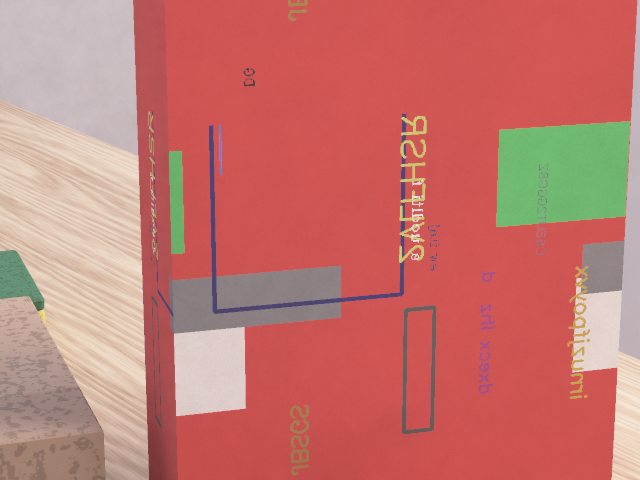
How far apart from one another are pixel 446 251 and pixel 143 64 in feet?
0.422

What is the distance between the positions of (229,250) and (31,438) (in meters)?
0.098

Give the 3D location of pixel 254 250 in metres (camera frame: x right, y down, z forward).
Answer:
(-0.023, 0.004, 0.568)

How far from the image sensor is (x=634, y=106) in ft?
6.897

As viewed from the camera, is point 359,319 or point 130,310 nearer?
point 359,319

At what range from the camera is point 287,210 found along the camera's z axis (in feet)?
1.862

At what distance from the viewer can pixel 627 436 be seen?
700mm

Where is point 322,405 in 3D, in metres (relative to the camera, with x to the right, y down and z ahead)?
(0.001, 0.060, 0.592)

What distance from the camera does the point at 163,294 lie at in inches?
22.92

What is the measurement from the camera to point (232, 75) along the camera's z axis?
0.549 metres

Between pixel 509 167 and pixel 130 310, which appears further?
pixel 130 310

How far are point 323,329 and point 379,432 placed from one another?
4.8 centimetres

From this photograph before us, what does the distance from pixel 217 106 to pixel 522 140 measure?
11.4 cm

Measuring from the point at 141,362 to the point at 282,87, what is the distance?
268mm

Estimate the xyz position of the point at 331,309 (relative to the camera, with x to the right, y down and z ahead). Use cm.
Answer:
(0.4, 2.5, 58.3)

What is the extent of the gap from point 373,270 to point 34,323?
0.596 ft

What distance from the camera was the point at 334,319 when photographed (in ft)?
1.916

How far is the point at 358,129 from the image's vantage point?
56.7 cm

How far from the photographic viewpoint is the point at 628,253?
2.155m

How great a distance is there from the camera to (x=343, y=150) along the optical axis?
0.567 meters
